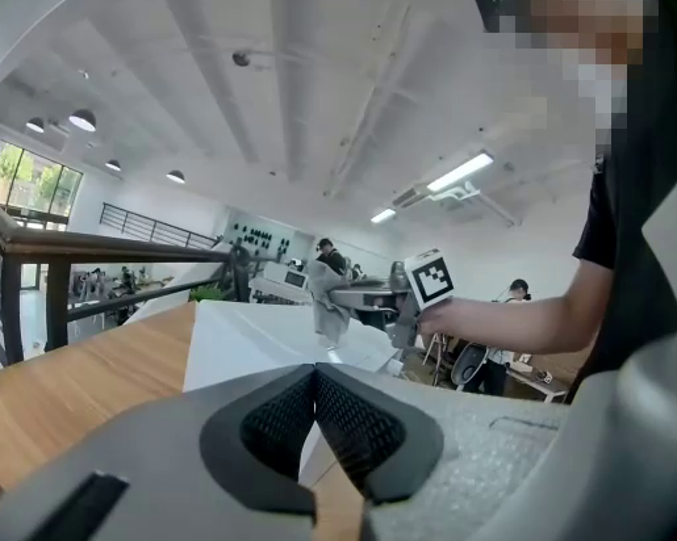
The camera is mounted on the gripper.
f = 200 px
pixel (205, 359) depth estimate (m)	0.28
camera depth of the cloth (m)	0.33
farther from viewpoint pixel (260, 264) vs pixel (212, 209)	pixel (212, 209)
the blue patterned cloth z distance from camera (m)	no blue patterned cloth in this image
